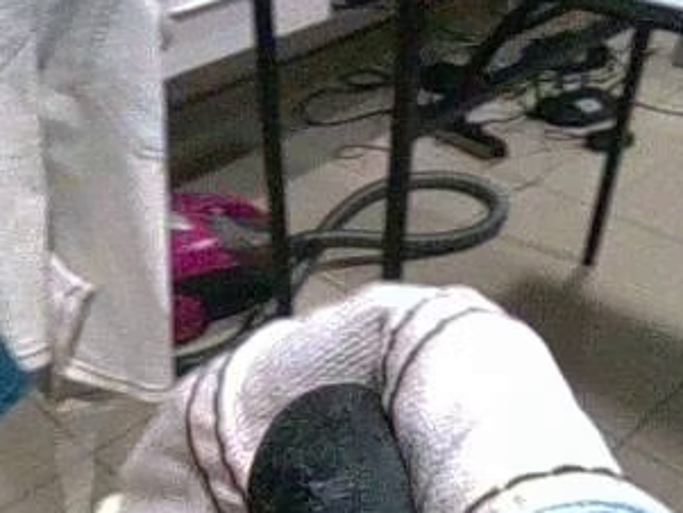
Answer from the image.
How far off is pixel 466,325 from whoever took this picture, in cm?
9cm
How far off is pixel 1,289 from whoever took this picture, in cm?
67cm
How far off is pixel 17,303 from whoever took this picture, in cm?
68cm
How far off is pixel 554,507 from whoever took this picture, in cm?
7cm
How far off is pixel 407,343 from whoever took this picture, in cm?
9cm
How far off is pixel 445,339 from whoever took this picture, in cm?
9cm
